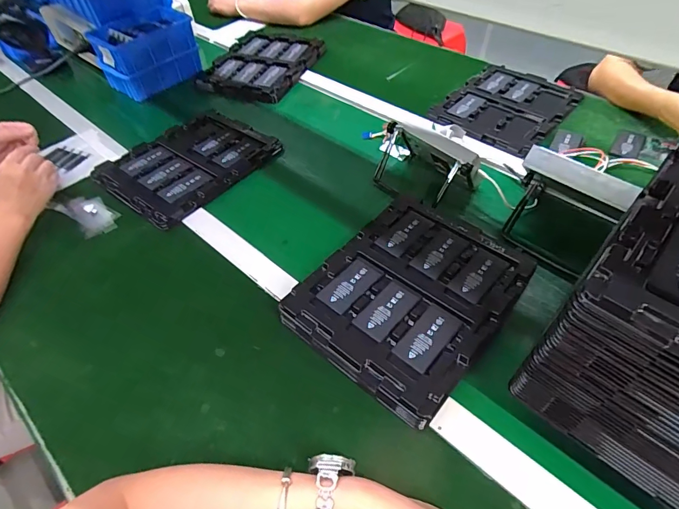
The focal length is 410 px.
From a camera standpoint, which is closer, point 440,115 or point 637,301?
point 637,301

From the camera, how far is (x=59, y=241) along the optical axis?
63.2 centimetres

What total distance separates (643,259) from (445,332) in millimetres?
222

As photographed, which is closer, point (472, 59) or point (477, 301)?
point (477, 301)

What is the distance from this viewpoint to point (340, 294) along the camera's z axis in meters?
0.516

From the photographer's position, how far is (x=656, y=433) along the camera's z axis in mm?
307

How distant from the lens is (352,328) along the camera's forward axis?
1.581 feet

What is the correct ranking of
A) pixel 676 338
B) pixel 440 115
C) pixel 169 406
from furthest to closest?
pixel 440 115, pixel 169 406, pixel 676 338

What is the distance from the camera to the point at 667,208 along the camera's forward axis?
331mm

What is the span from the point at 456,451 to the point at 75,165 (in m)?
0.796

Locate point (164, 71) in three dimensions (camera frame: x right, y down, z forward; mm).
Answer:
(-396, -414, 927)

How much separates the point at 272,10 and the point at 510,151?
0.811 metres

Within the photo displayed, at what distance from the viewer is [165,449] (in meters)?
0.437

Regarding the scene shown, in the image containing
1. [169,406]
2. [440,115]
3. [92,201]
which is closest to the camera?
[169,406]

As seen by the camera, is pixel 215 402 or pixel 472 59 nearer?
pixel 215 402

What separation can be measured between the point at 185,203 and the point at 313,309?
0.321 m

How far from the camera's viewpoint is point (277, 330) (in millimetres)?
518

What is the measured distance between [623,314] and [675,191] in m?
0.152

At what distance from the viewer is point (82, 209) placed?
26.93 inches

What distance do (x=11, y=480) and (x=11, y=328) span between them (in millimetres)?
845

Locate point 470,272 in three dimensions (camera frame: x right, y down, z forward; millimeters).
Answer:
(172, 23, 538)

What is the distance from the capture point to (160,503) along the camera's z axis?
349mm

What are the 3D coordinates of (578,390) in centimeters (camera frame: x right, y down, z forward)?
(19.8, 11.3, 33.9)
